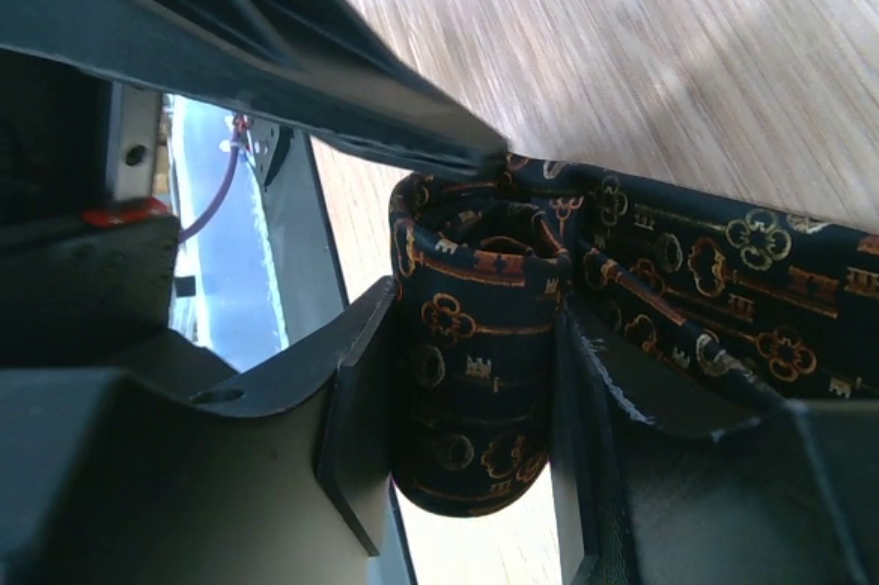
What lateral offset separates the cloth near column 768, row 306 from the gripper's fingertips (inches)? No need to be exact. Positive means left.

-2

